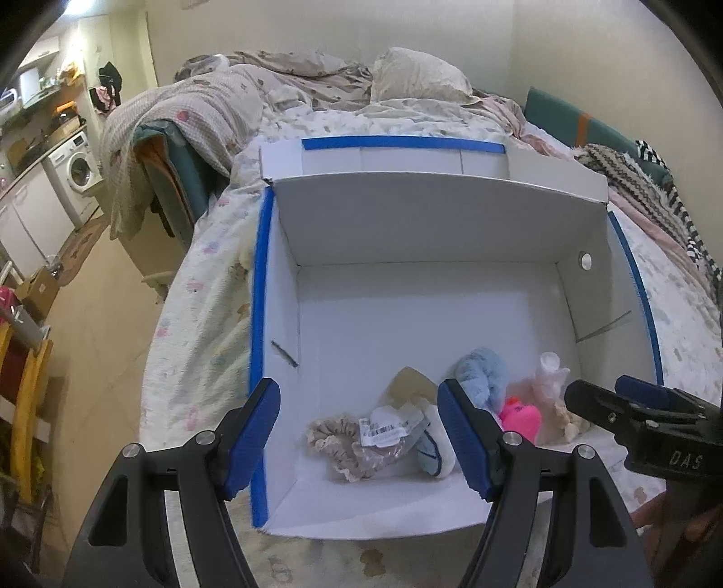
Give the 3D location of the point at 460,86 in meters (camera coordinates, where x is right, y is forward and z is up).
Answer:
(0.418, 0.816, 0.909)

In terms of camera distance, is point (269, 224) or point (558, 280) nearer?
point (269, 224)

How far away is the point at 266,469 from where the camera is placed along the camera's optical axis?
0.13 metres

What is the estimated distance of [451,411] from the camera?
96 mm

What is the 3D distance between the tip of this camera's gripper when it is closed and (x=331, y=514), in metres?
0.09

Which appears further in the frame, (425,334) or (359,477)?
(425,334)

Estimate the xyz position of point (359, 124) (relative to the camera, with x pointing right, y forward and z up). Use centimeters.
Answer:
(0.1, 71.3, 55.7)

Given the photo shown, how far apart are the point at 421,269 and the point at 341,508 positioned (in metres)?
0.24

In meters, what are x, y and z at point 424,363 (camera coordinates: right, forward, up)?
(0.063, 0.257, -0.053)

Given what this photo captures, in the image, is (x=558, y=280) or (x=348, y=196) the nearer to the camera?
(x=348, y=196)

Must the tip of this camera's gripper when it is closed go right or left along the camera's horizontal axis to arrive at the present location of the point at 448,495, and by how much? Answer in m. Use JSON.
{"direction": "right", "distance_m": 0.063}

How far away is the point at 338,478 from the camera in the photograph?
0.21 meters

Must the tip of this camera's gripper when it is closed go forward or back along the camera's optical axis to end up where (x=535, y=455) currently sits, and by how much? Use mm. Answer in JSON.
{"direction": "back", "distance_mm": 69}

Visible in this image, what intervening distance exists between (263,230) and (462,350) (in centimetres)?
21.0

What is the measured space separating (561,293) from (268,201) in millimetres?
343

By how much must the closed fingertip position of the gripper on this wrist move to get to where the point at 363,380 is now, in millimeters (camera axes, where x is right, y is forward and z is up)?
(5, 121, -32)

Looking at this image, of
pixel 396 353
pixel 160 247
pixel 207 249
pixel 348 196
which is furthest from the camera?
pixel 160 247

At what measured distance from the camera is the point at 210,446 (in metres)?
0.07

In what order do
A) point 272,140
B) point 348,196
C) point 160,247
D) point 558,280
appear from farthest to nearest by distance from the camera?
1. point 160,247
2. point 272,140
3. point 558,280
4. point 348,196

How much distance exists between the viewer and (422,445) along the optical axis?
7.80 inches

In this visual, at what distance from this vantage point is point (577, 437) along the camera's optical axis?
0.20 meters

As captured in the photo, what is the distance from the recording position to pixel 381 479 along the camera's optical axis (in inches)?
8.30

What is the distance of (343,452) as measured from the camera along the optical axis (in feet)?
0.71

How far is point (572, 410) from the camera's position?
116 millimetres

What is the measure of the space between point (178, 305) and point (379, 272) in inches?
10.02

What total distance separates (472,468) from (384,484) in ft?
0.52
